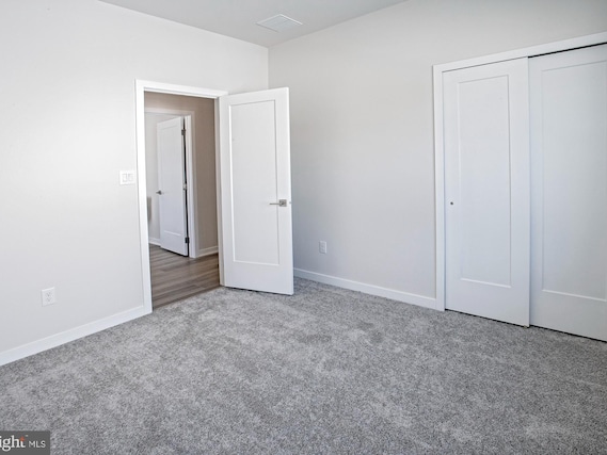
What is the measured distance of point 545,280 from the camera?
2.78m

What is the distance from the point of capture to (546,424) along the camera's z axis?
1.77 meters

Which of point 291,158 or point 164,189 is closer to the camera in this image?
point 291,158

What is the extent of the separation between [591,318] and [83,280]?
3739mm

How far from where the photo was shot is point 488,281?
3.01 meters

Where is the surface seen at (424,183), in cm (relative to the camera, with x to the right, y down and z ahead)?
(104, -38, 326)

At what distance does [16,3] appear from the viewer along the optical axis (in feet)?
8.50

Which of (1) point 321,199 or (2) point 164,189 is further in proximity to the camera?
(2) point 164,189

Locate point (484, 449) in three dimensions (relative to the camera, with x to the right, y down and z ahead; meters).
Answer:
(0.79, 0.96, 1.63)

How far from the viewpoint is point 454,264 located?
3.17m

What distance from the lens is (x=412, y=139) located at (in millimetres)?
3290

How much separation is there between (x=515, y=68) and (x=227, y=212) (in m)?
2.85

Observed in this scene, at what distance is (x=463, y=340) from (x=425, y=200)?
1.19 m

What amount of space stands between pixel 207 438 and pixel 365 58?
3.27m

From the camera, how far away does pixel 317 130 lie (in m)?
4.02

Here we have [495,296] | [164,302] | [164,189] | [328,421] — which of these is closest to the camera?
[328,421]

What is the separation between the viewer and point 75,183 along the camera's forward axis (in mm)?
2939

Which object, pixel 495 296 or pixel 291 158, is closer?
pixel 495 296

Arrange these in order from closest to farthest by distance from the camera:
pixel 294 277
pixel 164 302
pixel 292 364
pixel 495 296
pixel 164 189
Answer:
1. pixel 292 364
2. pixel 495 296
3. pixel 164 302
4. pixel 294 277
5. pixel 164 189

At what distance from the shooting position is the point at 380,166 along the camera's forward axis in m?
3.54

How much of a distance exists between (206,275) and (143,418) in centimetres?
276

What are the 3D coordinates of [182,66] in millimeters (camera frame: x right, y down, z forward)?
(-1113, -1492, 3592)

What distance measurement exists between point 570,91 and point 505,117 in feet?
1.38
